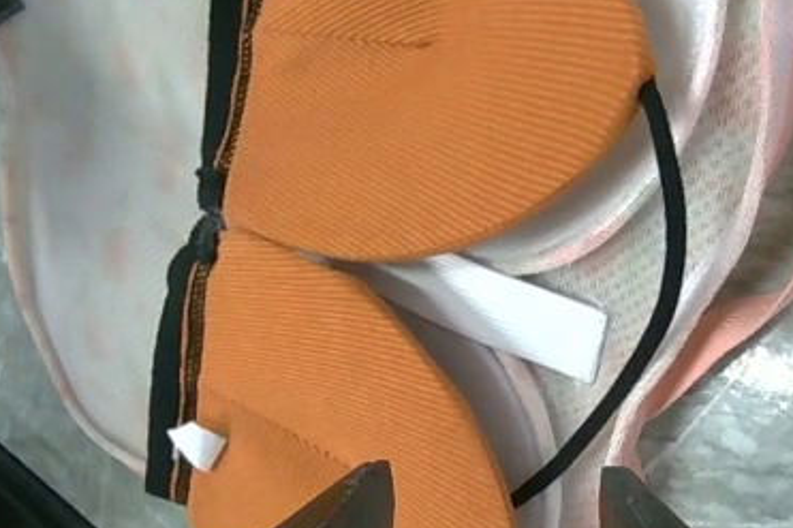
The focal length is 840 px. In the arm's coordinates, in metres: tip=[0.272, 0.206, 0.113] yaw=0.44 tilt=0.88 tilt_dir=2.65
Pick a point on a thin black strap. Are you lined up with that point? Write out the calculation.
Thin black strap: at (667, 167)
Where the gripper would land if lowered vertically: (719, 384)
Error right in the picture ≈ 0.000 m
Error up in the picture ≈ 0.055 m
Picture right, in the arm's axes = (cos(yaw), sin(yaw)) = (cos(0.44), sin(0.44)) = (0.905, 0.426)
Picture up, in the arm's axes = (-sin(yaw), cos(yaw)) = (-0.426, 0.905)
Move = error right × picture right + error up × picture up = 0.000 × (0.905, 0.426) + 0.055 × (-0.426, 0.905) = (-0.023, 0.050) m
New position = tip + move = (0.272, 0.206) + (-0.023, 0.050) = (0.249, 0.256) m
Length of the move = √((-0.023)² + 0.050²) = 0.055 m
Lined up (within 0.02 m)? 0.055 ≥ 0.02, so no
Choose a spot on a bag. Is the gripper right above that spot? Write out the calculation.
Bag: at (434, 131)
Where the gripper would land if lowered vertically: (719, 384)
Error right in the picture ≈ -0.066 m
Error up in the picture ≈ 0.066 m
Picture right, in the arm's axes = (cos(yaw), sin(yaw)) = (cos(0.44), sin(0.44)) = (0.905, 0.426)
Picture up, in the arm's axes = (-sin(yaw), cos(yaw)) = (-0.426, 0.905)
Move = error right × picture right + error up × picture up = -0.066 × (0.905, 0.426) + 0.066 × (-0.426, 0.905) = (-0.088, 0.032) m
New position = tip + move = (0.272, 0.206) + (-0.088, 0.032) = (0.184, 0.238) m
Length of the move = √((-0.088)² + 0.032²) = 0.094 m
Lined up (within 0.02 m)? 0.094 ≥ 0.02, so no
